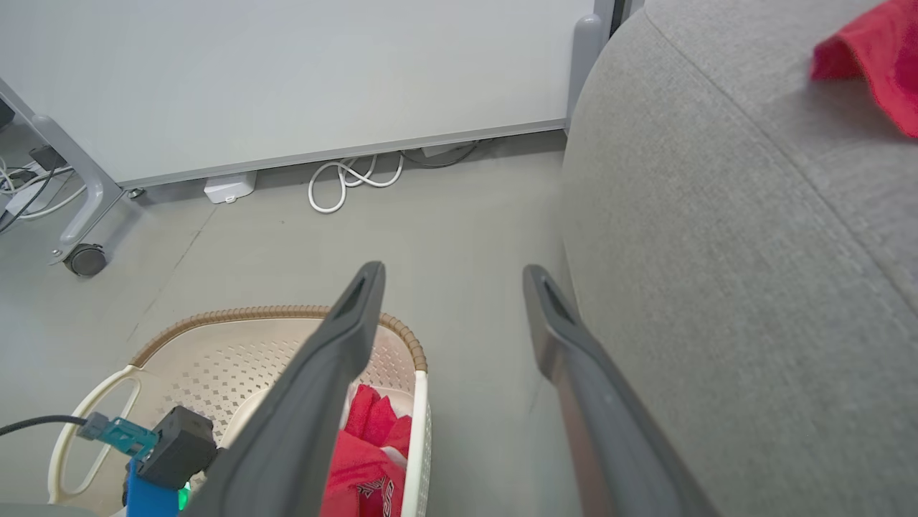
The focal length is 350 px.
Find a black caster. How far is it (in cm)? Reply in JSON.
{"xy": [84, 261], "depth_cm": 62.7}
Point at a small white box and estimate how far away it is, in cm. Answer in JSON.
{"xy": [229, 188], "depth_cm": 72.6}
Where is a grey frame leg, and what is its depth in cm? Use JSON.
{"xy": [94, 197], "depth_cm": 67.2}
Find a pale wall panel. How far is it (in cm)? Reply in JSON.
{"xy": [286, 71], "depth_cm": 55.0}
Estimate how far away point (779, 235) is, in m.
0.120
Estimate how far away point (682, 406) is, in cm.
15.2
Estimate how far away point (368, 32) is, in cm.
51.2
